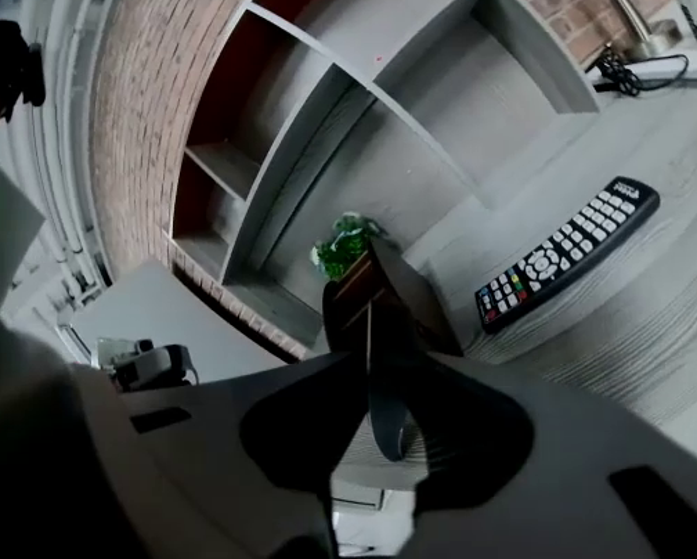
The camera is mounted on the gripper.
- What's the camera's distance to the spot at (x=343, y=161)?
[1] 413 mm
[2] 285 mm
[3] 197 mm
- [1] 413 mm
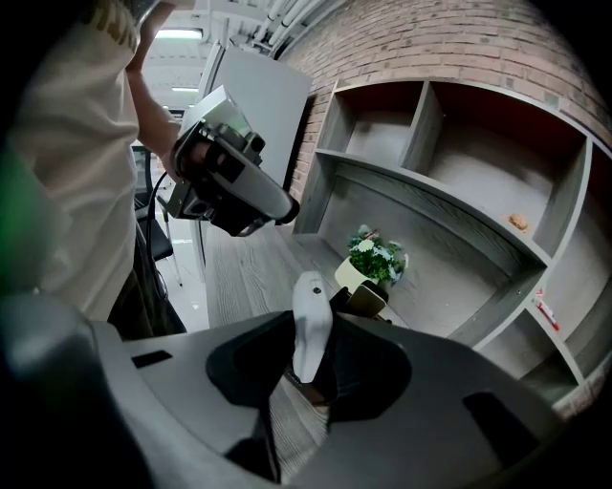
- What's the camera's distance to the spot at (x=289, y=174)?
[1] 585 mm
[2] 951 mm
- [2] 951 mm
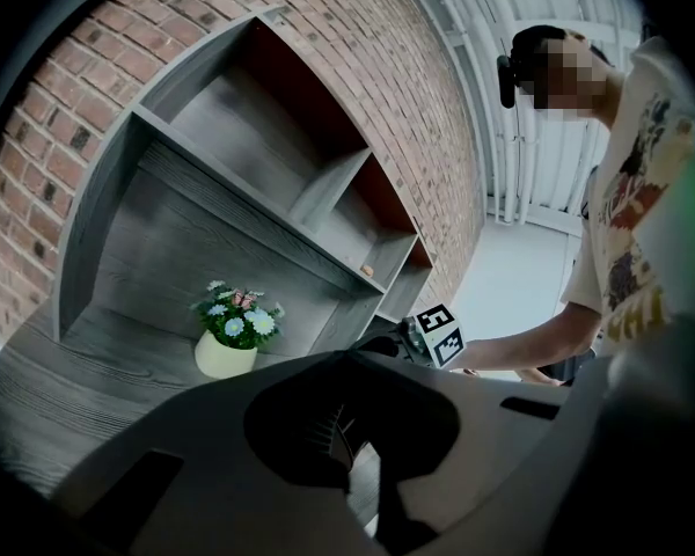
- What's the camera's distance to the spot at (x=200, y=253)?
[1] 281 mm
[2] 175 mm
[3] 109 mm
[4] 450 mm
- [1] 281 mm
